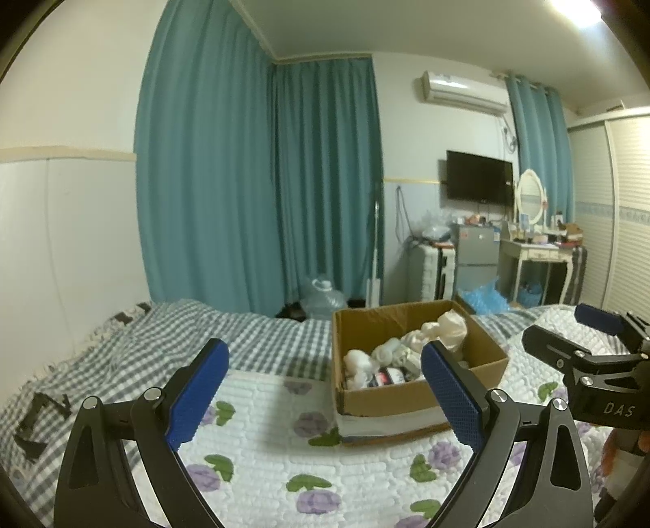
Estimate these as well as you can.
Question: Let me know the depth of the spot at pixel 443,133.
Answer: about 177.7 cm

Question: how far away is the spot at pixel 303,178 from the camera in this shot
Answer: about 207.8 cm

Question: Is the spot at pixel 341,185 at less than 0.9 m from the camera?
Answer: no

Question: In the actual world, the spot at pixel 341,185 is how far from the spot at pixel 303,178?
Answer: about 34.2 cm

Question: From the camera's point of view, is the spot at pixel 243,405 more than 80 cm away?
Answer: no

